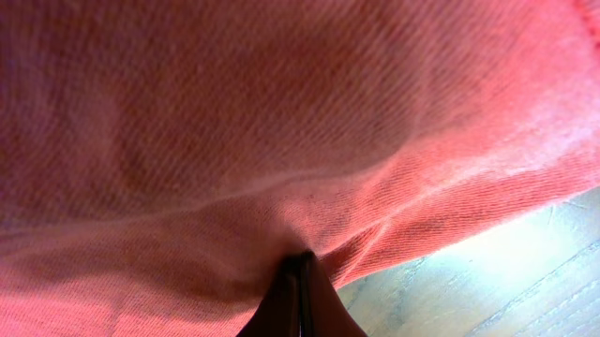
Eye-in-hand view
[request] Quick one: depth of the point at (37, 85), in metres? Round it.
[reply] 0.06 metres.
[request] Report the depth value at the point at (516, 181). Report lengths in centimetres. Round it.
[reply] 9 centimetres.
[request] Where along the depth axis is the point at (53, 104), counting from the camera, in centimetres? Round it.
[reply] 6 centimetres.
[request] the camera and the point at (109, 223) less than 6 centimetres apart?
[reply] No.
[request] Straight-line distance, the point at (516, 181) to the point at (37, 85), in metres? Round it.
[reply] 0.12 metres.
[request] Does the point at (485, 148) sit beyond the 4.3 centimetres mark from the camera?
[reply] Yes.
